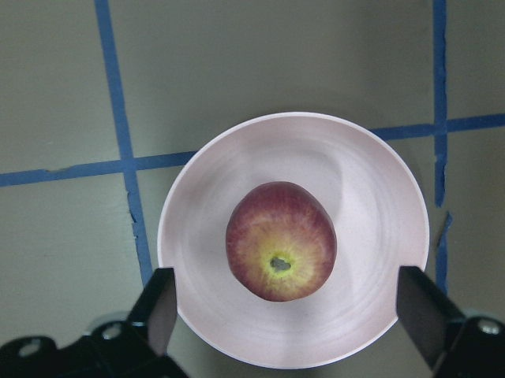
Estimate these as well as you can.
the red apple width estimate = 7.2 cm
the red apple vs the wide pale pink plate nearer camera = The red apple
3D distance between the red apple seen at (281, 239) and the wide pale pink plate seen at (367, 189) = 9.5 cm
